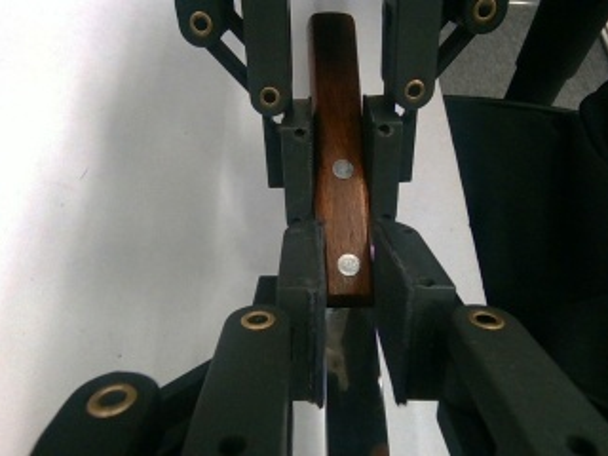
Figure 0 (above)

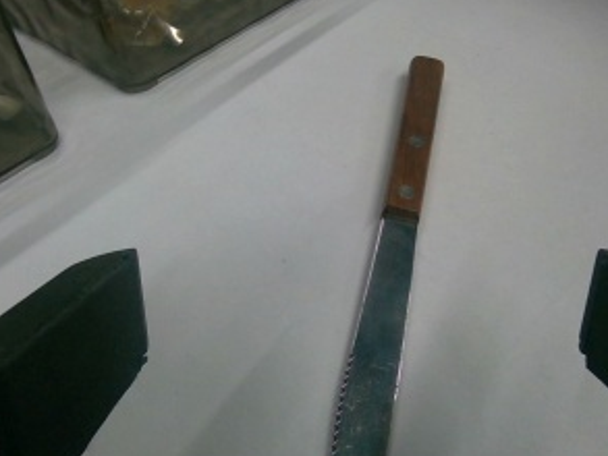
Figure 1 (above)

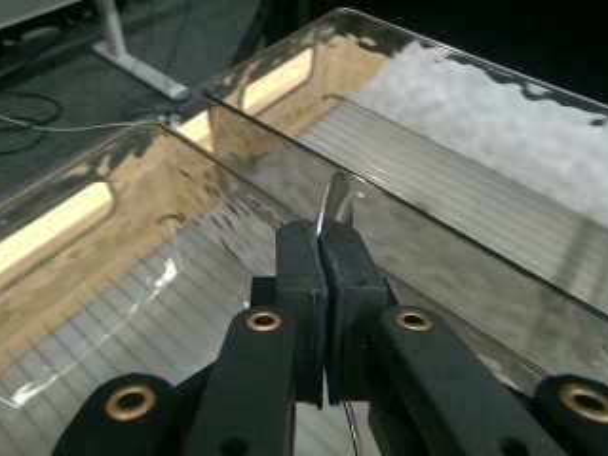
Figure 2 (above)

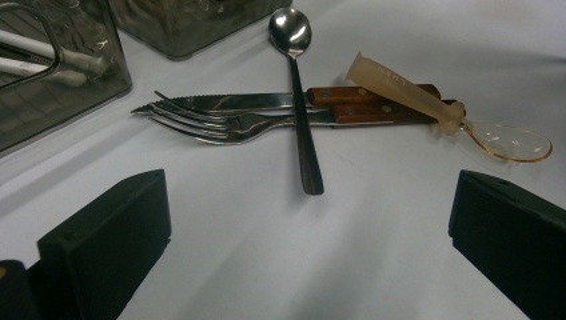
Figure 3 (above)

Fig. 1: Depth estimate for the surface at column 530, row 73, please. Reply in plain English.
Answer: The surface at column 530, row 73 sits about 23.1 cm away.
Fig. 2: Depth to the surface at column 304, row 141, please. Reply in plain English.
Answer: 32.6 cm.
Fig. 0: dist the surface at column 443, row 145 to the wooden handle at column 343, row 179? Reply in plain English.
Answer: Around 9.7 cm.
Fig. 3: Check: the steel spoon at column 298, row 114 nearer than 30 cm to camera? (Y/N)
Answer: Y
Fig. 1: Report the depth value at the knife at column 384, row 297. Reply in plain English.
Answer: 14.3 cm, roughly.
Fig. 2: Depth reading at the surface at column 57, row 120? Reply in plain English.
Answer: It's 131.4 cm away.
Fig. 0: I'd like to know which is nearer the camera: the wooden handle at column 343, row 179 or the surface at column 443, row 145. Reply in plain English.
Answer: The wooden handle at column 343, row 179 sits closer.
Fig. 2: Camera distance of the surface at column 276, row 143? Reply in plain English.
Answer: 22.0 cm or so.
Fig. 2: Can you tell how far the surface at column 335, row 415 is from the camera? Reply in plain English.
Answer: 20.2 cm from the camera.
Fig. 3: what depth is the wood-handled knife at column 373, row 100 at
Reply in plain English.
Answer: Around 19.0 cm.
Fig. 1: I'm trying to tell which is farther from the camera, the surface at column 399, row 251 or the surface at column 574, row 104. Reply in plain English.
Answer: The surface at column 574, row 104 is the farther one.
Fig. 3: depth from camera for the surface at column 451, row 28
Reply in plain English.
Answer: Somewhere near 30.1 cm.
